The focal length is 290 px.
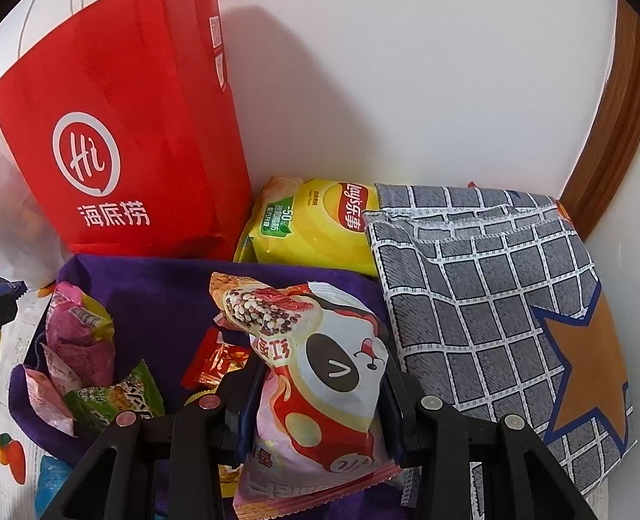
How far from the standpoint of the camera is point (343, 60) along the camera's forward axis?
221 millimetres

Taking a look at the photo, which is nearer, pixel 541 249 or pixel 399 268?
pixel 399 268

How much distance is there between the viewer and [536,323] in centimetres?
20.5

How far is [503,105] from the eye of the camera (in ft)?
0.782

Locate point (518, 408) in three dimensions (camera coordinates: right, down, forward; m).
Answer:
(0.156, 0.114, 0.160)

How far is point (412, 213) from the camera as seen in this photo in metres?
0.257

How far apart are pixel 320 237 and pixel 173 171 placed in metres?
0.138

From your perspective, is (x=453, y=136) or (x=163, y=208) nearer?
(x=163, y=208)

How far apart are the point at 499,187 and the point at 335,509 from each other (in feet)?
1.293

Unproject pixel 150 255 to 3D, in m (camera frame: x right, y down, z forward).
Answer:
(-0.168, -0.006, 0.247)

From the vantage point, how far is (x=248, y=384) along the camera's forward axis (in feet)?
0.270

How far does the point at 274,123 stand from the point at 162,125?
0.465 ft

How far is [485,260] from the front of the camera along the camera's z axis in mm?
240

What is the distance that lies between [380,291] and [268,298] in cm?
16.2

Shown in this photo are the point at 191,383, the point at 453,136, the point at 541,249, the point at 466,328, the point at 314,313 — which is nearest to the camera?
the point at 314,313

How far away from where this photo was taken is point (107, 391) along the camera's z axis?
0.143 m

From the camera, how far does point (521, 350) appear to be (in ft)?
0.632
